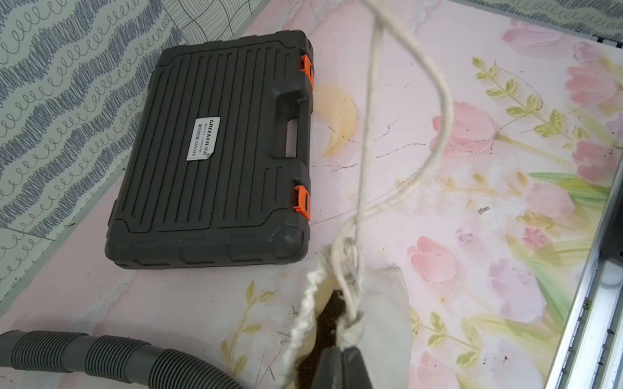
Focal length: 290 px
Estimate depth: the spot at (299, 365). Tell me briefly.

The depth is 9.6 cm.

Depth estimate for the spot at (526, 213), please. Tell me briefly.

About 37.6 cm.

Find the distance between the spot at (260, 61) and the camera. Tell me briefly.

I'd say 49.1 cm.

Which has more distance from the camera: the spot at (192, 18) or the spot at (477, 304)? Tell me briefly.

The spot at (192, 18) is more distant.

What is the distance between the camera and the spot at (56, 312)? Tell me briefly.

It's roughly 49.3 cm from the lens.

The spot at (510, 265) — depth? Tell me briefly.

About 35.8 cm from the camera.

